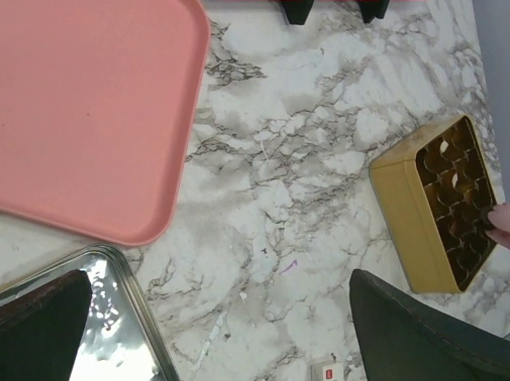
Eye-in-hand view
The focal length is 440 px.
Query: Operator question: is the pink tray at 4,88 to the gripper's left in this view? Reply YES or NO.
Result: YES
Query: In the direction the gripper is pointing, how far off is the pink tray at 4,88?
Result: Roughly 15.9 centimetres ahead of the tips.
